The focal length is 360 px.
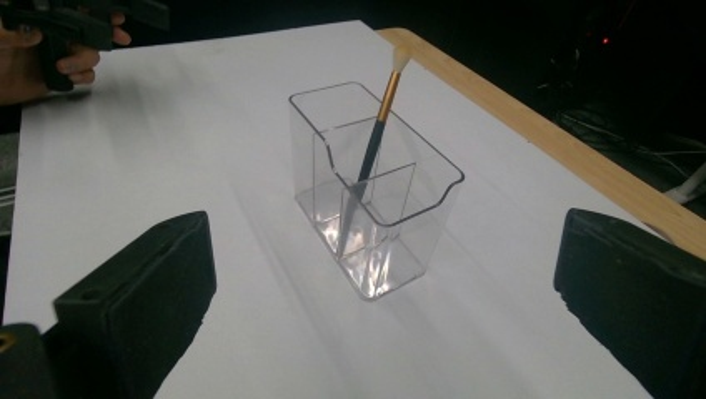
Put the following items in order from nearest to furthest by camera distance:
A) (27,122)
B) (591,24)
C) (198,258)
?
(198,258)
(27,122)
(591,24)

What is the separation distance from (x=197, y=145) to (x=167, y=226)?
0.33 meters

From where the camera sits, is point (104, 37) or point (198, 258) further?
point (104, 37)

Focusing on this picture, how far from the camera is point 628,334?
68 millimetres

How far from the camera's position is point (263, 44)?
55.6cm

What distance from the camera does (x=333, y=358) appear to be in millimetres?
236

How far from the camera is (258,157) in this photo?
0.37m

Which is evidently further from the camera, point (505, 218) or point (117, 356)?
point (505, 218)

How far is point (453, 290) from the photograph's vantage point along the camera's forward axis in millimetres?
279

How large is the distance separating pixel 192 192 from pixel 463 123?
12.50 inches

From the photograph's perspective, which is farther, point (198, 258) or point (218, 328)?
point (218, 328)

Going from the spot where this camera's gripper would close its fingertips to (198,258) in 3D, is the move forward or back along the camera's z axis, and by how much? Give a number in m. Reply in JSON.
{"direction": "back", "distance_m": 0.033}

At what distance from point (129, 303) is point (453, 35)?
1613 mm

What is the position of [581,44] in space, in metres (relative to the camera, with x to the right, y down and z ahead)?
(0.997, -0.675, 1.559)

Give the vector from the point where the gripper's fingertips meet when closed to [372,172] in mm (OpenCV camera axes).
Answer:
(7, -28, 179)

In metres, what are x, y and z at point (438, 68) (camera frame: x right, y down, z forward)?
(0.139, -0.210, 0.582)

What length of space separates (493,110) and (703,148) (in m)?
1.73

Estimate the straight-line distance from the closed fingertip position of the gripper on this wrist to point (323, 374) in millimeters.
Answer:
158

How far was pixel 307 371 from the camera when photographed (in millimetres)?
229

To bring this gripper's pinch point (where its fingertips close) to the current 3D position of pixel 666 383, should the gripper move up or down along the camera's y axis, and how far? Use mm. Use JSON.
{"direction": "down", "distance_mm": 25}

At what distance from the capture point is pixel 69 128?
14.85 inches

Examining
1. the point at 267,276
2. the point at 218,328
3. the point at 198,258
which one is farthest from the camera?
the point at 267,276

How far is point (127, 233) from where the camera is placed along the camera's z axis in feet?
0.95

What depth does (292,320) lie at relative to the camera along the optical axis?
0.826 feet

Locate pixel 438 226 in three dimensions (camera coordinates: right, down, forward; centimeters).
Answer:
(5.7, 1.8, 23.8)

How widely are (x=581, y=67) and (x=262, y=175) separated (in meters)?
1.83

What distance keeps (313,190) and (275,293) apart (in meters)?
0.08
